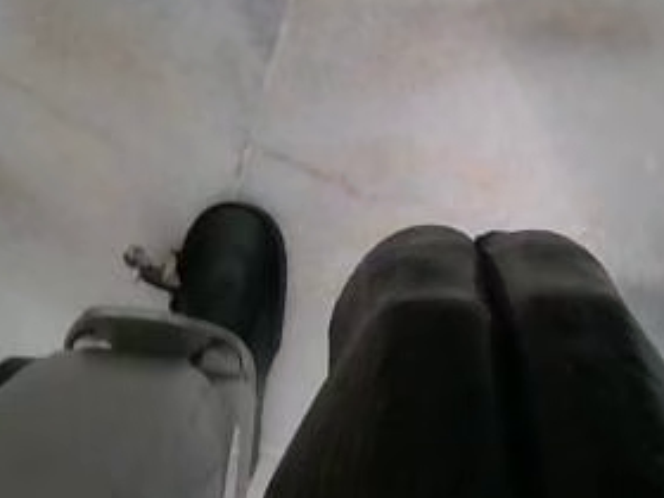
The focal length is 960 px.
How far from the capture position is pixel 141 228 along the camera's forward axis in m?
0.648

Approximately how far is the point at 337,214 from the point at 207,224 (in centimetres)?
8.5

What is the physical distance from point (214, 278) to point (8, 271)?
147mm

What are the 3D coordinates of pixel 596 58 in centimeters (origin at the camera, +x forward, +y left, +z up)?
(62.1, -17.5, 12.7)

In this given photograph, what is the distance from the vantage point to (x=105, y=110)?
64.0 centimetres

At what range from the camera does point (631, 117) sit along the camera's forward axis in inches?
24.61

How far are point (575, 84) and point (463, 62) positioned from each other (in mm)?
76

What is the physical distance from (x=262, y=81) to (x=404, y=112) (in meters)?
0.095

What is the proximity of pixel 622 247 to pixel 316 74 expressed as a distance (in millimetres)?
236

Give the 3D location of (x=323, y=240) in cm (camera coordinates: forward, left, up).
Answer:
(64.3, 0.5, 0.6)

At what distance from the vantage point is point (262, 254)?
62.1cm

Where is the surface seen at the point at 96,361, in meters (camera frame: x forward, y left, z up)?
(0.260, 0.061, -0.029)

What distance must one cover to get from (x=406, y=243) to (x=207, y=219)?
545 mm

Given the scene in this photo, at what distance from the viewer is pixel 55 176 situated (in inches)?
25.48

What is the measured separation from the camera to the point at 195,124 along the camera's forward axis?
637 mm

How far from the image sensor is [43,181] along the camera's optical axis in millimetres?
648

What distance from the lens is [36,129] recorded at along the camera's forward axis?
0.644m

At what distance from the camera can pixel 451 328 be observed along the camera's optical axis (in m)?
0.071
